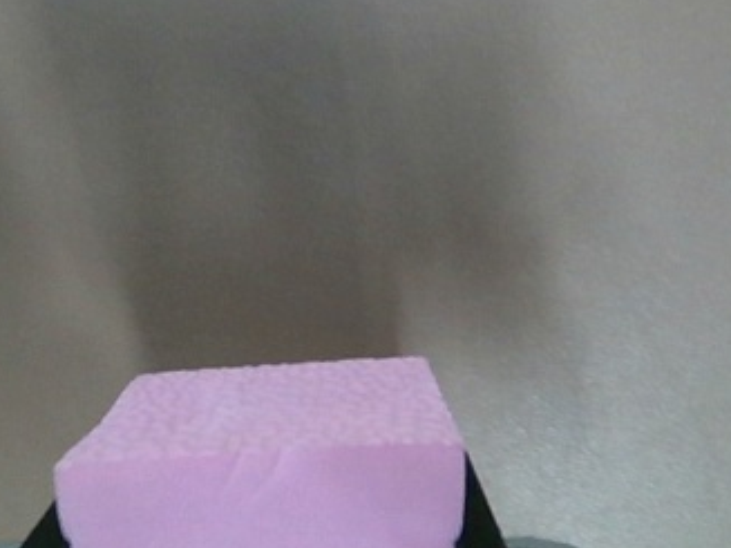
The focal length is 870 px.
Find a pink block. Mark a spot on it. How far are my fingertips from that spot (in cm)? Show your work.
Where the fingertips would meet: pixel (279, 484), depth ~ 16.4 cm
Pink block: pixel (258, 513), depth ~ 12.0 cm
Forward = object depth - fingertip depth = 12.0 - 16.4 = -4.4 cm
Right of the fingertips ~ 0.0 cm
Down from the fingertips ~ -1.2 cm
Total distance = sqrt(forward**2 + right**2 + down**2) = sqrt((-4.4)**2 + 0.0**2 + (-1.2)**2) = 4.6 cm
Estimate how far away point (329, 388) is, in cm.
15.3
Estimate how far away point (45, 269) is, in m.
0.229
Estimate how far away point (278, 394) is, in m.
0.153
